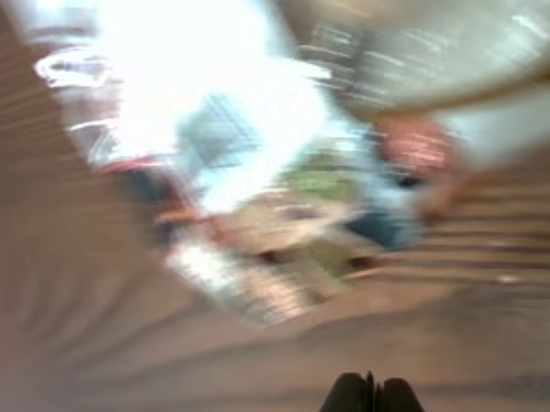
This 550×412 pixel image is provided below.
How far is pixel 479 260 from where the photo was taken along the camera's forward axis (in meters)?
0.116

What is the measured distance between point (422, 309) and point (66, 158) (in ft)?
0.441

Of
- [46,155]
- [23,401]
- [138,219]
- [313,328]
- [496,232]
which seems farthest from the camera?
[23,401]

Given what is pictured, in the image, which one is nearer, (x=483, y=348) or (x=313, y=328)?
(x=483, y=348)

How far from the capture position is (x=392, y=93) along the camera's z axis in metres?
0.084

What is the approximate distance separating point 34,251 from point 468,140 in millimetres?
211

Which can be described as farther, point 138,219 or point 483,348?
point 138,219

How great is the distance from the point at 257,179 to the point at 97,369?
0.179 m

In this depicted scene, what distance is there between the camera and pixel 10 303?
29.2 cm

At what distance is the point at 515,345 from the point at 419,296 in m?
0.023

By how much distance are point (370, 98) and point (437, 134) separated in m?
0.011

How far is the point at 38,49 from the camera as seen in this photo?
0.202 meters

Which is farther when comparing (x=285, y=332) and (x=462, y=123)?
(x=285, y=332)

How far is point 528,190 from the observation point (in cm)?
10.4

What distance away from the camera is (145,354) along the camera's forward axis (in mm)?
223

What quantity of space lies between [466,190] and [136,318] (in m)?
0.140

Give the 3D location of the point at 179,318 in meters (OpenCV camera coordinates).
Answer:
(-0.029, 0.035, 0.200)

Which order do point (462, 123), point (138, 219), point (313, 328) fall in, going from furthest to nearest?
1. point (138, 219)
2. point (313, 328)
3. point (462, 123)

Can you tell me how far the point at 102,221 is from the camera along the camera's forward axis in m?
0.211

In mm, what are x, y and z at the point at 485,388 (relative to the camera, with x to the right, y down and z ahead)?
(45, 39, 126)

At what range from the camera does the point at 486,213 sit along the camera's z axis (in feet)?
0.365

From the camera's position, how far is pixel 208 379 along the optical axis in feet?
0.660

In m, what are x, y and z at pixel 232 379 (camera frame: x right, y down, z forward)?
(-0.012, 0.052, 0.192)
